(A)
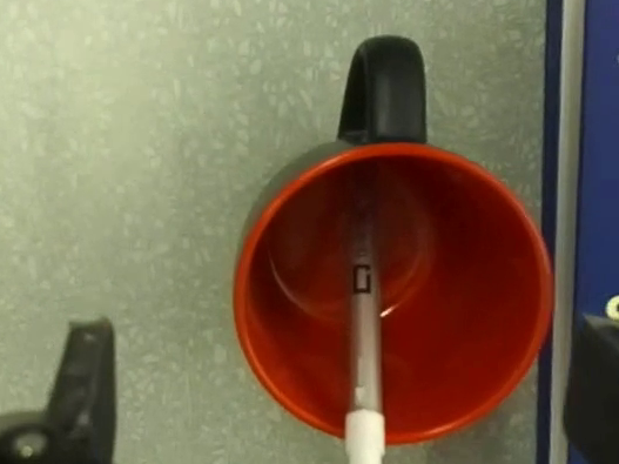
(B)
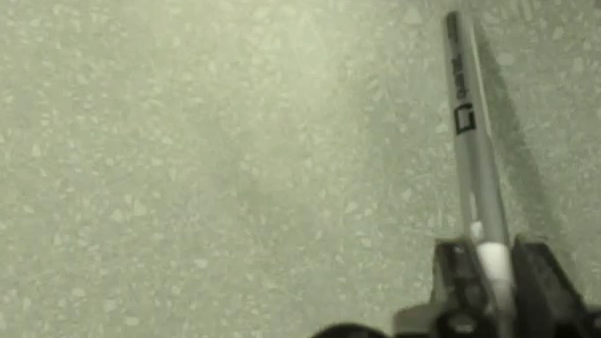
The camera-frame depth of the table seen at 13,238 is 30.2 cm.
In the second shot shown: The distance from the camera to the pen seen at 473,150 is 19.1 cm.
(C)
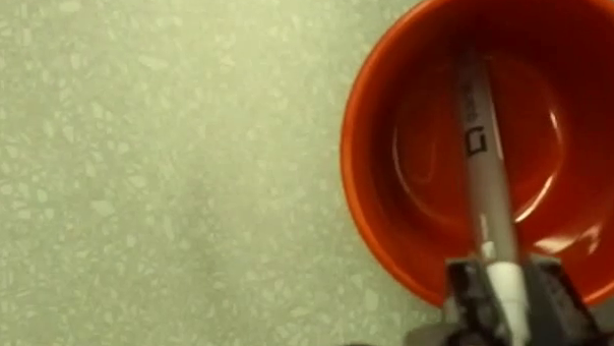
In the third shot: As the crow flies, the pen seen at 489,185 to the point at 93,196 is 16.2 cm.
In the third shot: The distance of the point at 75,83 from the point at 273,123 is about 7.5 cm.
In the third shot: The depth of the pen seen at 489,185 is 18.6 cm.
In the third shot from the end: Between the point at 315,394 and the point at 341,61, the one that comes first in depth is the point at 315,394.
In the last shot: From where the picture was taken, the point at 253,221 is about 28.1 cm away.
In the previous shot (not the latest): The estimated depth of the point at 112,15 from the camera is 27.8 cm.
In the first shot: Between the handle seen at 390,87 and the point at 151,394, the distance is 16.0 cm.
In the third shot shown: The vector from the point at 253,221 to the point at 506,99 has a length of 10.6 cm.
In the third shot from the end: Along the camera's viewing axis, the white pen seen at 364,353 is 26.2 cm out.
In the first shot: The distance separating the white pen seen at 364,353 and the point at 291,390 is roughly 2.5 cm.
